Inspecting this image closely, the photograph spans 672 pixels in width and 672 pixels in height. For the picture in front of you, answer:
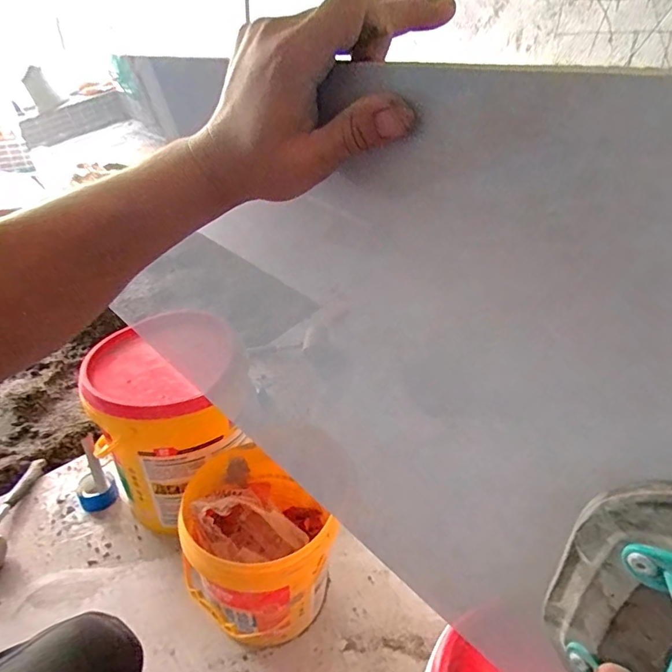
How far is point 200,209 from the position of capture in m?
0.276

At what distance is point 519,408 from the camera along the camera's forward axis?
0.270 meters

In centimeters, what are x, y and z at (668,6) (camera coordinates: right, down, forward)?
(91.3, -90.5, 126.5)

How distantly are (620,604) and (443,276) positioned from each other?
205 millimetres

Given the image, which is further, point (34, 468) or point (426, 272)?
point (34, 468)

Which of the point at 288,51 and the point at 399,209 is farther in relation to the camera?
the point at 399,209

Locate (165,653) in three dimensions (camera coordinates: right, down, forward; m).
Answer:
(-0.273, 0.509, 0.738)

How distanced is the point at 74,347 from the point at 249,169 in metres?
1.457

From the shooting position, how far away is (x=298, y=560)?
0.636 meters

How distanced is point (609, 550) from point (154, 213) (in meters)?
0.313

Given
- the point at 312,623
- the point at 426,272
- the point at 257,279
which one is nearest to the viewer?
the point at 426,272

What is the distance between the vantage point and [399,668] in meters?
0.733

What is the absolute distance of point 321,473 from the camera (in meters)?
0.773

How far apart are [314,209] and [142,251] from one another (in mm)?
112

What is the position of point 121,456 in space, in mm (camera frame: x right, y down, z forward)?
(-371, 208, 798)

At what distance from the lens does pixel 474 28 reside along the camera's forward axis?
161.7 cm

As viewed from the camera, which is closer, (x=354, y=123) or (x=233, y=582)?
(x=354, y=123)

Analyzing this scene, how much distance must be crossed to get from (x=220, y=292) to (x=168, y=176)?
4.869 feet

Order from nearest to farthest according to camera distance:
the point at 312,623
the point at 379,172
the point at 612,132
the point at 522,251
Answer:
the point at 612,132, the point at 522,251, the point at 379,172, the point at 312,623

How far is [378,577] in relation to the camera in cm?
86.0

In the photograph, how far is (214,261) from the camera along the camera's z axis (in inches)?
67.90

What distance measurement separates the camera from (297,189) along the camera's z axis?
0.870 feet

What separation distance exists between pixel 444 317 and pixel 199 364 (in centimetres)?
64.2
